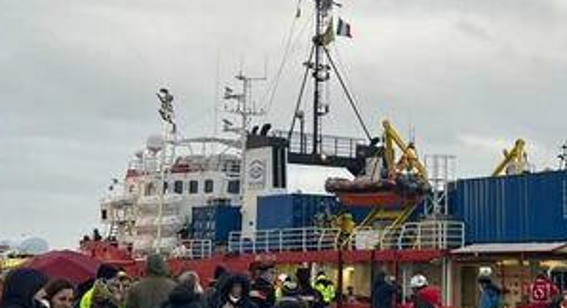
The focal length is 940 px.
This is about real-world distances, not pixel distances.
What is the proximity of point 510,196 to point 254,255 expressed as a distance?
10.2 meters

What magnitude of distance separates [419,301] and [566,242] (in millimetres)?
12369

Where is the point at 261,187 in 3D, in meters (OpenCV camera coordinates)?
(-0.81, 1.31, 37.75)

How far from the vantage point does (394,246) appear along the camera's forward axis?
29.2 metres

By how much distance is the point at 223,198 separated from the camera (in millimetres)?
41447

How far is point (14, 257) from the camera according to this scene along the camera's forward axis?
39.3 metres

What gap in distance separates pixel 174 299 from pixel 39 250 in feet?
79.6

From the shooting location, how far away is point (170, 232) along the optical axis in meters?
41.5

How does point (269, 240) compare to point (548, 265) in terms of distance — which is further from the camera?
point (269, 240)

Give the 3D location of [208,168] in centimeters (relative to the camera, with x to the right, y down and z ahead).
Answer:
(-326, 63, 4284)

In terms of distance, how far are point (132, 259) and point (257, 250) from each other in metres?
7.09

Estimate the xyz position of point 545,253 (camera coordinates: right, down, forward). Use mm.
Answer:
(6683, 2587, 23573)

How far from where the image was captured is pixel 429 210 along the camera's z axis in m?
29.0

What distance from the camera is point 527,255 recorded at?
79.1ft

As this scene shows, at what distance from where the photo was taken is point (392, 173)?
31694 mm

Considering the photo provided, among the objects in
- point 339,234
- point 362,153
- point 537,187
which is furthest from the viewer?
point 362,153

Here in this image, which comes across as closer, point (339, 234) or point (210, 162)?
point (339, 234)

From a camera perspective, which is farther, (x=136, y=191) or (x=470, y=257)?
(x=136, y=191)

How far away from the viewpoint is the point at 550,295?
691 inches

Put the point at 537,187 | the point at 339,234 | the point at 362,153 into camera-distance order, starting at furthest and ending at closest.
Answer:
1. the point at 362,153
2. the point at 339,234
3. the point at 537,187

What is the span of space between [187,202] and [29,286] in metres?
35.8

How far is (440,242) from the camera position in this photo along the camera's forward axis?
2671cm

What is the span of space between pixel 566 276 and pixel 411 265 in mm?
4703
